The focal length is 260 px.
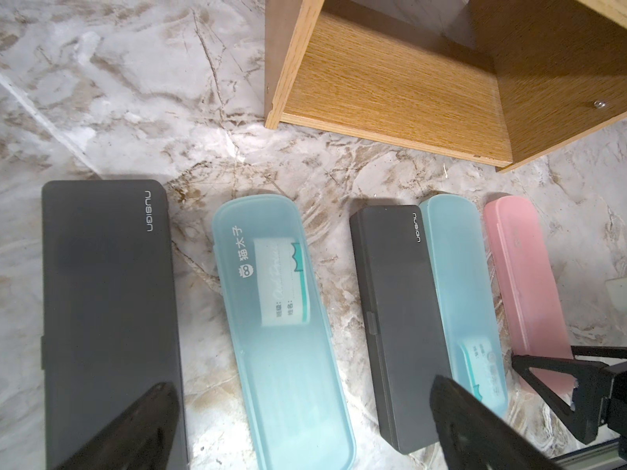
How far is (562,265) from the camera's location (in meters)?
0.371

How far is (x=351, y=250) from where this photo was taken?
25.6 centimetres

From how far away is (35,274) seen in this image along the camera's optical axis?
0.167 meters

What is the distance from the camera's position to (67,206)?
0.160 meters

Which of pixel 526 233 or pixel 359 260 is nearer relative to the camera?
pixel 359 260

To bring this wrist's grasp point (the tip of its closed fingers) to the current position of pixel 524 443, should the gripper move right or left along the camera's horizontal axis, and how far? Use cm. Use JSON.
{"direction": "right", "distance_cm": 5.4}

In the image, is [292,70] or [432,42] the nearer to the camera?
[292,70]

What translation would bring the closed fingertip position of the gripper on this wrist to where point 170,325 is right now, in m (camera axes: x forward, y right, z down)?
(0.074, -0.091, 0.002)

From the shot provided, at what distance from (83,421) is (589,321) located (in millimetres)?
554

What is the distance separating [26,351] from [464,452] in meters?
0.240

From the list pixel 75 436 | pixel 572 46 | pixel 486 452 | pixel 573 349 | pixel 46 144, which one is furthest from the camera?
pixel 573 349

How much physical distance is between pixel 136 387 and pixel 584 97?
0.451 meters

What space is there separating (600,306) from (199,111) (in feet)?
1.847

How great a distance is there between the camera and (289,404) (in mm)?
190

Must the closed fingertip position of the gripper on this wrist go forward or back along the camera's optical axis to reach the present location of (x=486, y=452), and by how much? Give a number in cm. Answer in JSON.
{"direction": "back", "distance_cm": 2.7}

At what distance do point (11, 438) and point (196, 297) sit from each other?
12.5cm

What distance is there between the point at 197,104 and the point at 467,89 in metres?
0.315

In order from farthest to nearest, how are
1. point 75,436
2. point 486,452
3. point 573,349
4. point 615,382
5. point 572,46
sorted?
point 573,349, point 572,46, point 615,382, point 75,436, point 486,452

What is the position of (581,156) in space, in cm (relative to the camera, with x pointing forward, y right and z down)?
(44.5, 43.2, -11.9)

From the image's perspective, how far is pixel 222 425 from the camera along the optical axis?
0.612 ft

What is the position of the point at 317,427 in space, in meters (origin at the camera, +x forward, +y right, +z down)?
(0.194, 0.003, 0.136)

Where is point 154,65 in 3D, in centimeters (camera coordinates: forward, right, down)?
(22.6, -13.6, -13.5)

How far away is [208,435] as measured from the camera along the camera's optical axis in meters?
0.182

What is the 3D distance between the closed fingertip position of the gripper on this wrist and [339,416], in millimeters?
136

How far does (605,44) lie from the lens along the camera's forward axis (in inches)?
10.36

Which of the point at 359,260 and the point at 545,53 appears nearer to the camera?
the point at 359,260

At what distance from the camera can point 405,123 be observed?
287mm
